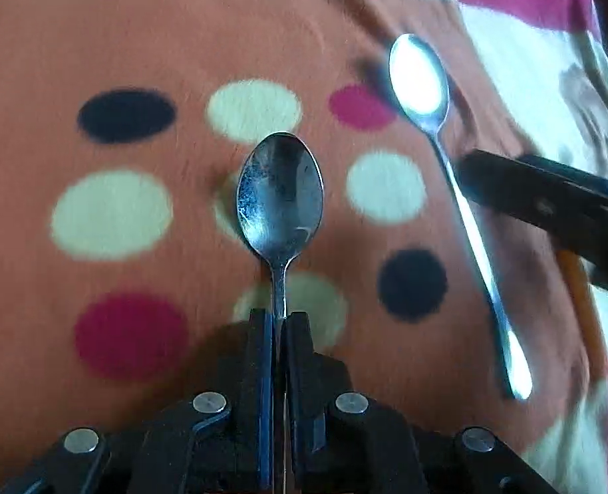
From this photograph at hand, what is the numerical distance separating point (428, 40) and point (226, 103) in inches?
5.63

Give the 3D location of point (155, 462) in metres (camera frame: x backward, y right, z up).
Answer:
(-0.063, -0.026, -0.039)

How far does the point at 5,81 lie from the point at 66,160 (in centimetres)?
5.3

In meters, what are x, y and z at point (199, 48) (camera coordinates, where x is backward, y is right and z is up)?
(-0.161, -0.045, 0.087)

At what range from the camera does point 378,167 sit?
0.168 m

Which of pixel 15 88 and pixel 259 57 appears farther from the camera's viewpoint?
pixel 259 57

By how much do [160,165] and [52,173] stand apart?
0.040 metres

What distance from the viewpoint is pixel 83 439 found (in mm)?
66

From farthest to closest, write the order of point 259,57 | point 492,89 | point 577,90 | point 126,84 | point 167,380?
point 577,90, point 492,89, point 259,57, point 126,84, point 167,380

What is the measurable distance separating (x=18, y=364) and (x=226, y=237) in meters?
0.080

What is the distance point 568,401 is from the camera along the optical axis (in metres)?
0.160

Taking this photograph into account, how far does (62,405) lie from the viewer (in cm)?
9.9

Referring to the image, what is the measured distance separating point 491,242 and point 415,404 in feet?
0.278

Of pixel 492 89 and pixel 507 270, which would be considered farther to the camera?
pixel 492 89

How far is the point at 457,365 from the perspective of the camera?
0.147m

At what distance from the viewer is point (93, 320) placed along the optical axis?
0.364 ft

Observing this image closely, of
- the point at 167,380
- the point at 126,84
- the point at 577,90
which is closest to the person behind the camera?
the point at 167,380

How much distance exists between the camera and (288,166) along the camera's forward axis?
142 millimetres

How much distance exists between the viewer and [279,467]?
0.109 metres

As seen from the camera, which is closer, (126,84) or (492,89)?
(126,84)

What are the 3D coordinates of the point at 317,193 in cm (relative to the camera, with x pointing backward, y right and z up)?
(-14.4, 0.5, 1.9)

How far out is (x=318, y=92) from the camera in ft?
0.570

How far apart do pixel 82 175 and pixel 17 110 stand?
4.4 centimetres
